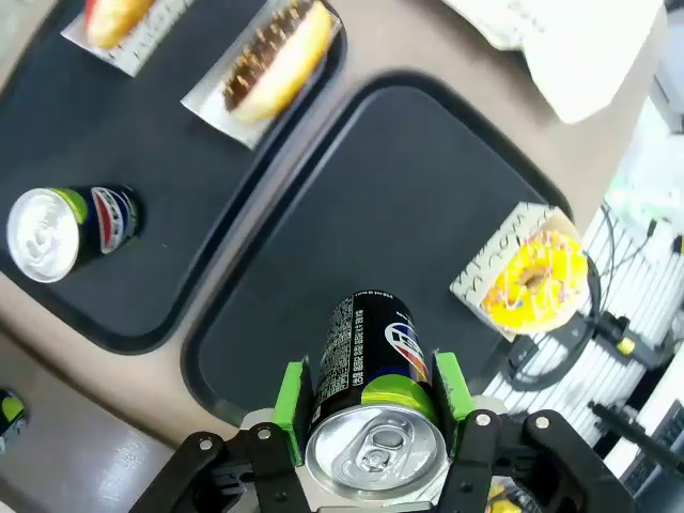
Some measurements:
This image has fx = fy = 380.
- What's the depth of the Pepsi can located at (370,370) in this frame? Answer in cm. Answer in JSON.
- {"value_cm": 12.6}
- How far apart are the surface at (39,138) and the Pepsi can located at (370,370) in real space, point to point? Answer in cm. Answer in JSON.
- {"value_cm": 32.3}
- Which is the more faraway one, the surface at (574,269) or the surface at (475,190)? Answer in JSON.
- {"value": "surface at (475,190)"}
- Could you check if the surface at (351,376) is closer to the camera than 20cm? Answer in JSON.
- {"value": true}
